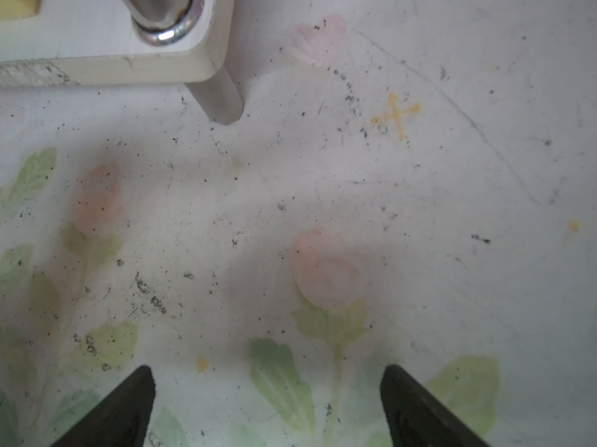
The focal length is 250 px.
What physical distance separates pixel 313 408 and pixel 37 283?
0.664 feet

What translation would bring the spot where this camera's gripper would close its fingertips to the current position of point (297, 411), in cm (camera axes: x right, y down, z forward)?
(1.1, 4.0, 4.0)

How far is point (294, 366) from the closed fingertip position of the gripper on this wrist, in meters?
0.05

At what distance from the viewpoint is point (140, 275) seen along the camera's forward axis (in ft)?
0.49

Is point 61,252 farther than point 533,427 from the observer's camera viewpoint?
Yes

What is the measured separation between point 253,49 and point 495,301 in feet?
0.63

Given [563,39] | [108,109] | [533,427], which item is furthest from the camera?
[108,109]

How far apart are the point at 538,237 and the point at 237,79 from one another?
183mm

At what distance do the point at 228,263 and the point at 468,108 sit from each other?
15.4 centimetres

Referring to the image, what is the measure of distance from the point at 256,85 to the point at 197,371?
0.552ft

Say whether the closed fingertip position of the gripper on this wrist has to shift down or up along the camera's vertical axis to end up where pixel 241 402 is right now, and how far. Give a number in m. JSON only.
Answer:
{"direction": "down", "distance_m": 0.039}

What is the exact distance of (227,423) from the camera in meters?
0.13

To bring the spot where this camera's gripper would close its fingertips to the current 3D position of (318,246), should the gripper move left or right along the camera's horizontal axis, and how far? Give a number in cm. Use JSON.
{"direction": "right", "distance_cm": 2.3}

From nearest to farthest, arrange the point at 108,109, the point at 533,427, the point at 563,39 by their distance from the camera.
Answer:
the point at 533,427, the point at 563,39, the point at 108,109

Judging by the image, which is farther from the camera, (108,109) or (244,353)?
(108,109)

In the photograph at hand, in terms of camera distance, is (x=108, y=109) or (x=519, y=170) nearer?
(x=519, y=170)

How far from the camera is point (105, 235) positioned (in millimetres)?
156

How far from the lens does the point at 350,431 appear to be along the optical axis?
0.13 meters

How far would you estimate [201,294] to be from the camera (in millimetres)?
144

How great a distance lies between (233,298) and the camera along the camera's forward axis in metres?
0.14

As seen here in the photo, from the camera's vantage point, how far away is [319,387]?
0.433ft

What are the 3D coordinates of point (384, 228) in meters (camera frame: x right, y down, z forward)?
(0.045, 0.003, 0.142)

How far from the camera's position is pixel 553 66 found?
147 millimetres

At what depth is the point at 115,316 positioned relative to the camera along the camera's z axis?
0.15m

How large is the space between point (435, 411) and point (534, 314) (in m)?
0.09

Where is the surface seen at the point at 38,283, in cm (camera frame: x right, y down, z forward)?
(-18.6, 4.0, 15.5)

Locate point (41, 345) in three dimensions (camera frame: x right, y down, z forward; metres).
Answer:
(-0.177, 0.078, 0.148)
